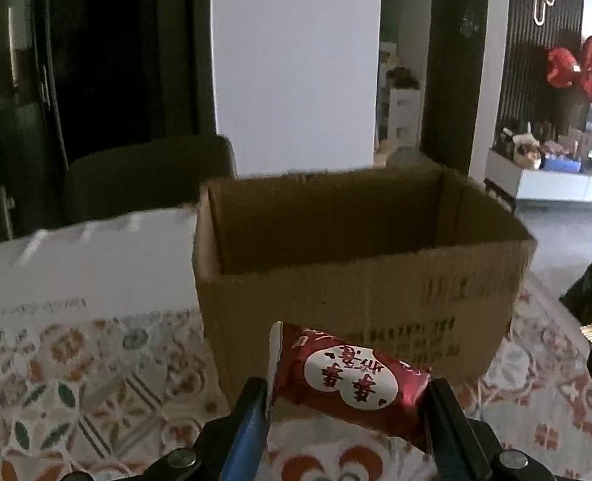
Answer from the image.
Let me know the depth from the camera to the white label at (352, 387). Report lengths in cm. 9.9 cm
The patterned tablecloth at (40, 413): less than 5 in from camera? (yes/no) No
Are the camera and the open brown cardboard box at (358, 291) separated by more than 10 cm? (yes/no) Yes
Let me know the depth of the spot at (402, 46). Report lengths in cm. 353.2 cm
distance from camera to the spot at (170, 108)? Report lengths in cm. 140.8 cm
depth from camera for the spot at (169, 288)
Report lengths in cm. 45.2 cm
